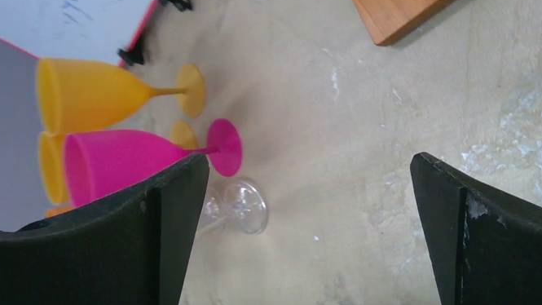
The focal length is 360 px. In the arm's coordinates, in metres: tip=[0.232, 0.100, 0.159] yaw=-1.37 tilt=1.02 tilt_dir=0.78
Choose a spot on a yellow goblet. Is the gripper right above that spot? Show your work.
Yellow goblet: at (91, 93)
Where the gripper would land: (447, 128)
Gap right in the image ~ -0.318 m
Gap up in the image ~ 0.026 m
Image right, in the arm's axes = (cos(yaw), sin(yaw)) = (cos(-1.37), sin(-1.37)) = (0.199, -0.980)
Image up, in the arm's axes = (-sin(yaw), cos(yaw)) = (0.980, 0.199)
Move = gap right * image right + gap up * image up = -0.318 * (0.199, -0.980) + 0.026 * (0.980, 0.199) = (-0.038, 0.317) m
Goal = tip + move = (0.232, 0.100) + (-0.038, 0.317) = (0.194, 0.417) m
Length of the move = sqrt((-0.038)**2 + 0.317**2) = 0.319 m
Lined up (within 0.02 m)? 0.319 >= 0.02, so no
